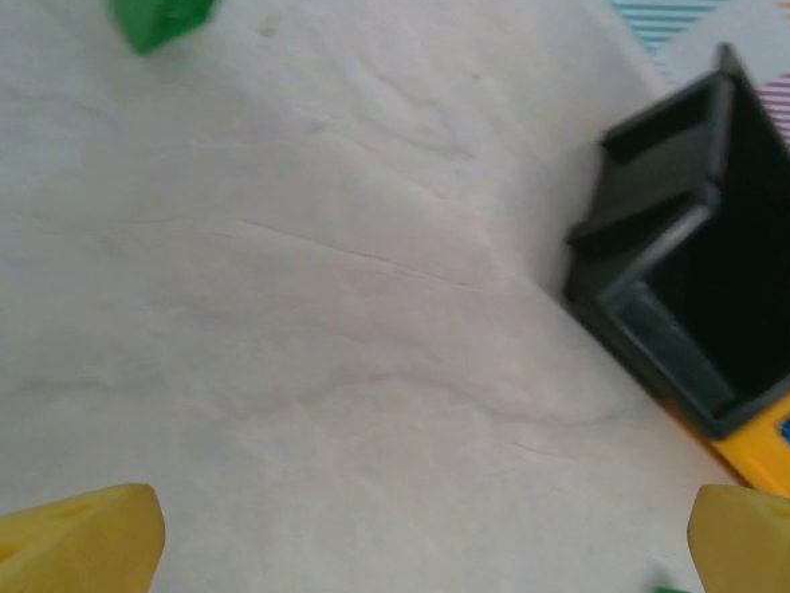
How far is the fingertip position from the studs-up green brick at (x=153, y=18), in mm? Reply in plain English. The distance from the fingertips to the studs-up green brick at (x=153, y=18) is 158 mm.
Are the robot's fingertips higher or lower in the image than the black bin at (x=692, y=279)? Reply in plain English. The robot's fingertips are lower in the image.
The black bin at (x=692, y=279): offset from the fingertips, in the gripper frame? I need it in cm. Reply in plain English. Measured from the fingertips in the gripper's own frame, the black bin at (x=692, y=279) lies 18.0 cm to the right, 5.9 cm down and 25.5 cm forward.
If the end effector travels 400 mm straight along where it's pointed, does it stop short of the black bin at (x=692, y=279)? No.
